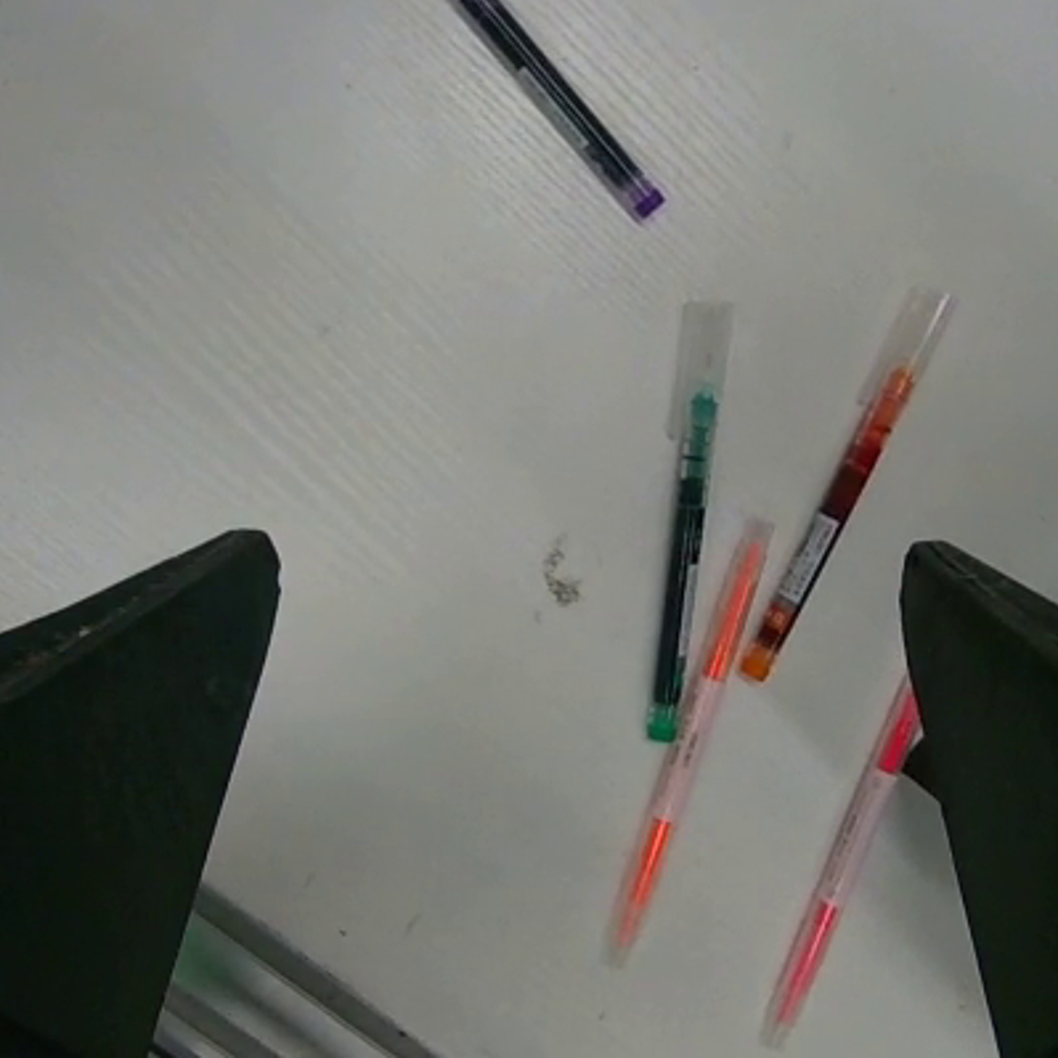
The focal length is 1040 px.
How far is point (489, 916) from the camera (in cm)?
33.0
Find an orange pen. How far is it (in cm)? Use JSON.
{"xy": [733, 600], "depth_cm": 33.5}
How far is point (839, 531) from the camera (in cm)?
34.0
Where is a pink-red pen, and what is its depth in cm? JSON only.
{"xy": [810, 940], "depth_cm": 35.3}
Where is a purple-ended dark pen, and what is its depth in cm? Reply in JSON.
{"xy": [486, 11], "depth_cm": 30.7}
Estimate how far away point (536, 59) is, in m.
0.31
